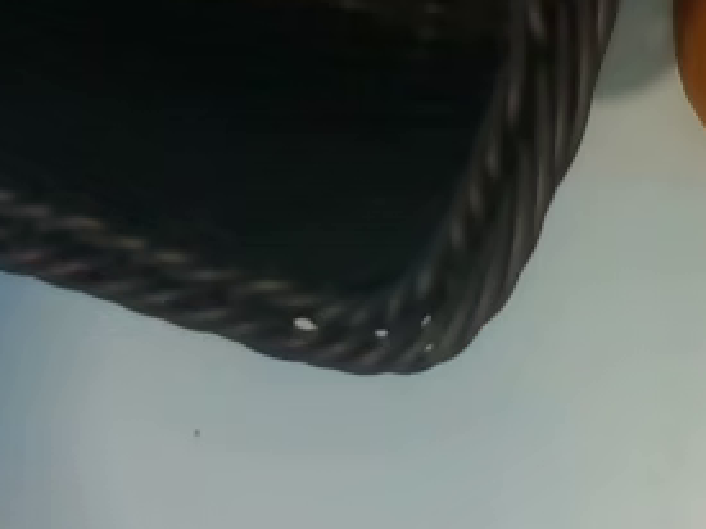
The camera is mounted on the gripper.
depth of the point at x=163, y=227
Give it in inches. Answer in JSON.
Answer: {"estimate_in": 11.4}
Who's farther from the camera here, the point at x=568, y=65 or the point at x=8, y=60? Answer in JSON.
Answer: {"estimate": "point at x=8, y=60"}
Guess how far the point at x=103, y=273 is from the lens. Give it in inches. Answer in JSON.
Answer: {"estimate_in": 11.4}
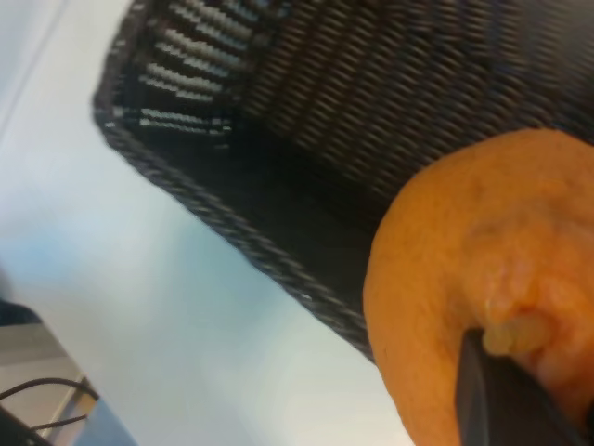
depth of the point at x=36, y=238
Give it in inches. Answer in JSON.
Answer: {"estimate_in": 19.1}
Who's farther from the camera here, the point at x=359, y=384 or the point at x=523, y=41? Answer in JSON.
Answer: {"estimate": "point at x=359, y=384"}
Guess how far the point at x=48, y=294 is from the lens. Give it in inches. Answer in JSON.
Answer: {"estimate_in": 18.7}
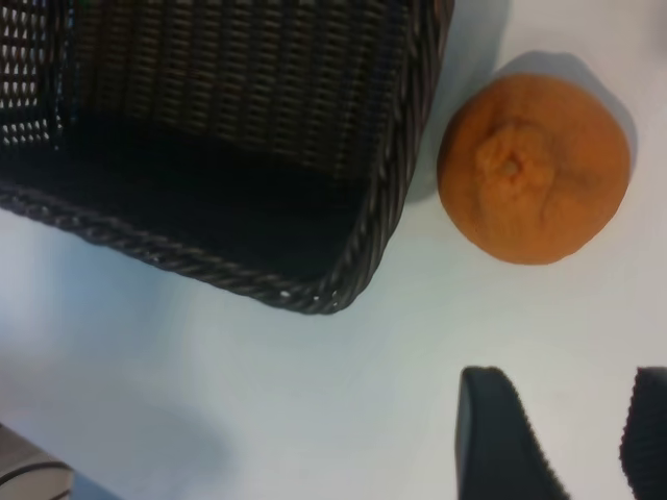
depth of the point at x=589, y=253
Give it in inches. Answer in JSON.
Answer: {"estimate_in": 12.0}
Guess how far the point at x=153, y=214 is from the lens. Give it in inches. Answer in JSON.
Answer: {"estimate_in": 12.4}
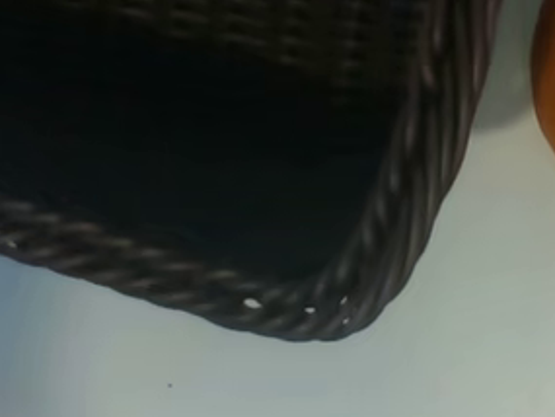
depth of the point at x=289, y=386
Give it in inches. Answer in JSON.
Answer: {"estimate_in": 14.9}
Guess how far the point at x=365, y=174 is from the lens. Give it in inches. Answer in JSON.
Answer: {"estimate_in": 13.4}
